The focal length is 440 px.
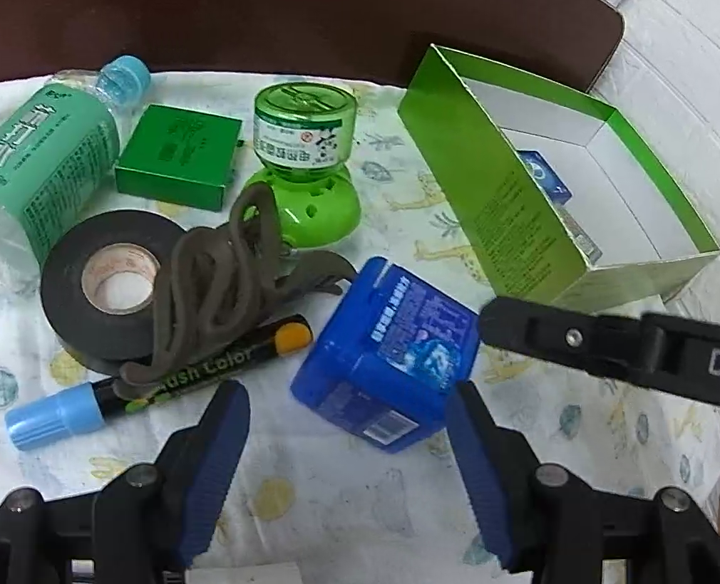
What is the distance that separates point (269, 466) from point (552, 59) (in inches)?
16.42

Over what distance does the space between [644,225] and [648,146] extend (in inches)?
3.47

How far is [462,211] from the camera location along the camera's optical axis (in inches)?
11.11

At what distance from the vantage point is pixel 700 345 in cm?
7.3

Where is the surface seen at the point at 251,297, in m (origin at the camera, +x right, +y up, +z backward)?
(-0.037, -0.002, -0.145)

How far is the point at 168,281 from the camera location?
14.8 centimetres

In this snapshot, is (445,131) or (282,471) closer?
(282,471)

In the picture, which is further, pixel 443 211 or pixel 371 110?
pixel 371 110

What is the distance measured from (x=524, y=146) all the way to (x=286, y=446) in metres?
0.357

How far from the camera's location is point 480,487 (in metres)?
0.083

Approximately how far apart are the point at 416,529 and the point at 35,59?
325 millimetres

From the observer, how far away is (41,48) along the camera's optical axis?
176mm

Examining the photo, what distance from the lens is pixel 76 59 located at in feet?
0.641

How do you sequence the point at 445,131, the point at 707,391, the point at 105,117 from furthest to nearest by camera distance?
the point at 445,131 > the point at 105,117 > the point at 707,391

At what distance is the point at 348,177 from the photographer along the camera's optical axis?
21.8 centimetres

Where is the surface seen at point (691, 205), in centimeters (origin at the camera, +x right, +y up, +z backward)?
(33.9, 8.6, -34.5)

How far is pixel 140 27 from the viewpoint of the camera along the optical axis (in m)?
0.201

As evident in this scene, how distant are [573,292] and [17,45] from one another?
0.353 metres

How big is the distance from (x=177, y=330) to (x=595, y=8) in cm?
43.6

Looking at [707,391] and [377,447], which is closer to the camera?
[707,391]

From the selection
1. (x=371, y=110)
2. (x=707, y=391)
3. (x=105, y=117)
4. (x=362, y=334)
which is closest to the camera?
(x=707, y=391)

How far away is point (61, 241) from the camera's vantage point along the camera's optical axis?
15.9cm

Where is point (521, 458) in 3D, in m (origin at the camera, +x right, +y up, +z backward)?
(0.033, -0.034, -0.081)
